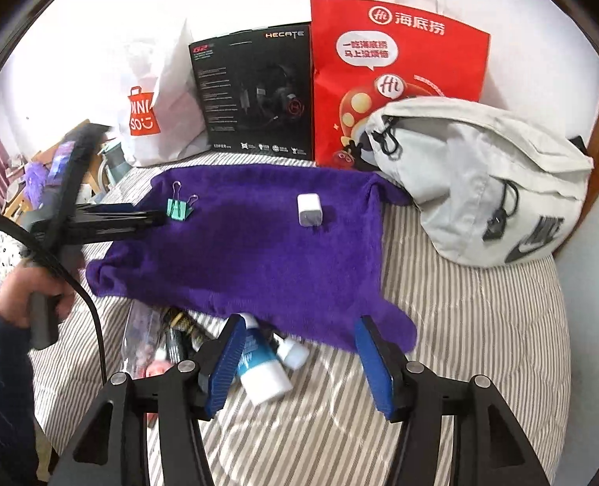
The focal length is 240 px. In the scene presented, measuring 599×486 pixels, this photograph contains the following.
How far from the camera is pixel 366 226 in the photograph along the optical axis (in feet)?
0.88

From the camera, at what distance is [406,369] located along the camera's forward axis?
0.231 ft

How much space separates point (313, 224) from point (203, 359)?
0.23 m

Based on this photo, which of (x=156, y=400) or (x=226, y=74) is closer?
(x=156, y=400)

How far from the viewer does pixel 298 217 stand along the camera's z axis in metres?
0.30

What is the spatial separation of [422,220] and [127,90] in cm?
55.1

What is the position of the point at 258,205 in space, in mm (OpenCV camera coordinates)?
(-55, -51, 323)

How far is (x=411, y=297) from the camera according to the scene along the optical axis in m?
0.23

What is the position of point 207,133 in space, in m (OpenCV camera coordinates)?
(-0.184, -0.223, 0.426)

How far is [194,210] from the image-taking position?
1.077ft

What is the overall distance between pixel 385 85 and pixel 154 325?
394 millimetres

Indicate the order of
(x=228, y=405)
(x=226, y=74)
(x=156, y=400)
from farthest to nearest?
(x=226, y=74) > (x=228, y=405) > (x=156, y=400)

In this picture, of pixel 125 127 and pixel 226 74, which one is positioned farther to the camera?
pixel 125 127

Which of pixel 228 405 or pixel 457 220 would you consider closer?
pixel 228 405

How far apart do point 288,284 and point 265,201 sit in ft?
0.44

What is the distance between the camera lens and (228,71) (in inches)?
11.93

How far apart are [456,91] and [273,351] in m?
0.37

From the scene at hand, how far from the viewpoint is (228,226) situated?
0.30 m

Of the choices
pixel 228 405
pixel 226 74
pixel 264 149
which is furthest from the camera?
pixel 264 149

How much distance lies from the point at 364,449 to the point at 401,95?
1.252ft

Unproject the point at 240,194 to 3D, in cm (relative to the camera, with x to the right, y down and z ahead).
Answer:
(-8.5, -7.2, 34.1)

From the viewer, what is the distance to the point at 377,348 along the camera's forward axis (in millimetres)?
85

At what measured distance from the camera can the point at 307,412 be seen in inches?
6.55
